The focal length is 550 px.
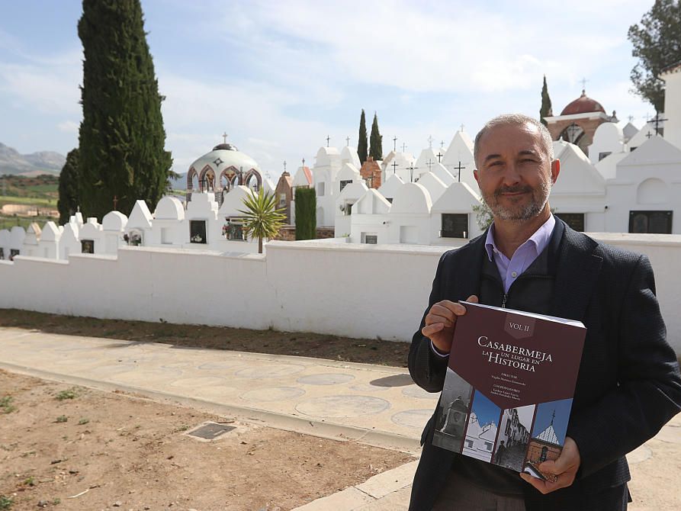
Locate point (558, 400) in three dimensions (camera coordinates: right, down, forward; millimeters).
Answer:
(632, 421, 1607)

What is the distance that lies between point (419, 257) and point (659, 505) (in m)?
5.36

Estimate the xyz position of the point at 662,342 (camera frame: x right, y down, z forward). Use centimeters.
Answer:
(99, 27, 171)

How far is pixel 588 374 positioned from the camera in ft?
5.74

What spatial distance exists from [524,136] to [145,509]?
11.0 ft

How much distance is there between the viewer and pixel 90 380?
7.26m

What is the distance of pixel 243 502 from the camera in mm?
3658

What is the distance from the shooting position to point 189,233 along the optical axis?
19435 millimetres

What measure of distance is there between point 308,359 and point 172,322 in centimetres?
506

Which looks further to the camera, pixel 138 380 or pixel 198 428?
pixel 138 380

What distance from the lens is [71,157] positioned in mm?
30933

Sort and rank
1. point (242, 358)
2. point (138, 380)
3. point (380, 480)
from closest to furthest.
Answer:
1. point (380, 480)
2. point (138, 380)
3. point (242, 358)

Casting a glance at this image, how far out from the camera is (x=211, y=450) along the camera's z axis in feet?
14.9

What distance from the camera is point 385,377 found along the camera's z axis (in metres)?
6.90

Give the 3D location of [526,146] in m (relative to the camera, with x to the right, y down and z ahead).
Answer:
(0.63, -0.37, 1.89)

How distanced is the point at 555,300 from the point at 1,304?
65.6 feet

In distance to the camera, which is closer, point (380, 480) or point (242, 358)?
point (380, 480)

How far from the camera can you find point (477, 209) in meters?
16.1

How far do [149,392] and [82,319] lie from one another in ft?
28.5

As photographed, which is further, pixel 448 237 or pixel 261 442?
pixel 448 237

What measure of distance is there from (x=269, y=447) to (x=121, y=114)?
22840 millimetres

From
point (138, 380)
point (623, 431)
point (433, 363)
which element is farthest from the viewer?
point (138, 380)

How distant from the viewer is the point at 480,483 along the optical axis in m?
1.89
